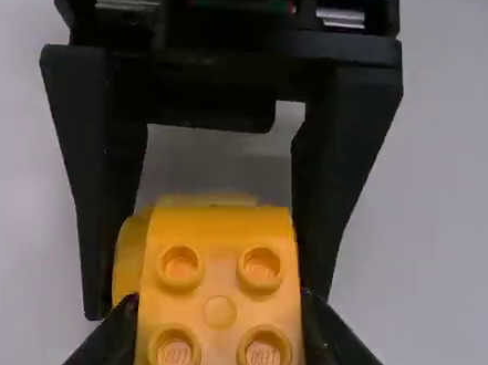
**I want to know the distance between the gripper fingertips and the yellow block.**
1.3 cm

